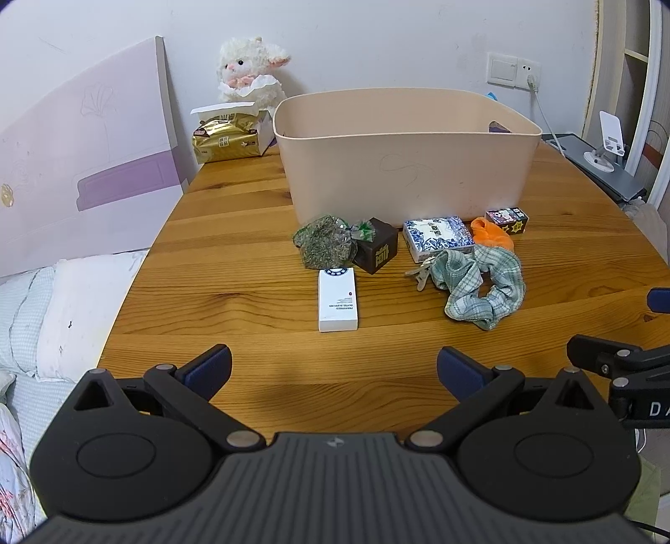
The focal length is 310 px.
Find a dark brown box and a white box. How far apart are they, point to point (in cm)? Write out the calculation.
Dark brown box: at (373, 254), depth: about 27.2 cm
White box: at (338, 314), depth: about 24.1 cm
Gap in the image plane: about 5.7 cm
Depth gap = 27.2 - 24.1 = 3.1 cm
Total distance = sqrt(gap in the image plane^2 + depth gap^2) = sqrt(5.7^2 + 3.1^2) = 6.5 cm
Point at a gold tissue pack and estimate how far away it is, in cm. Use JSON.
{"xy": [231, 131], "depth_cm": 49.1}
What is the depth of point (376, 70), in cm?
60.5
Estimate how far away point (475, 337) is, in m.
0.230
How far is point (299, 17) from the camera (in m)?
0.506
